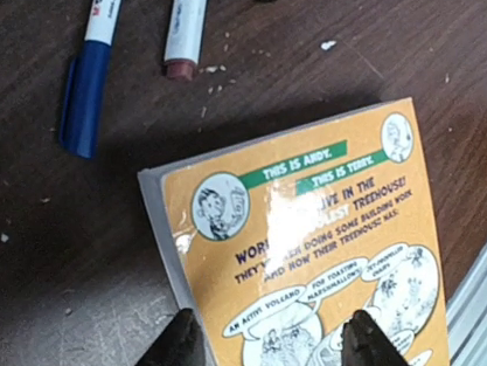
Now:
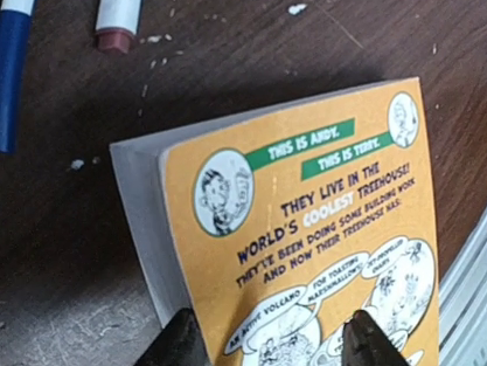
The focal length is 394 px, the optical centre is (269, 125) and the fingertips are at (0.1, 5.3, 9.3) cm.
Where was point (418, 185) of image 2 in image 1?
[416, 196]
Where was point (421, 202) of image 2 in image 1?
[419, 212]
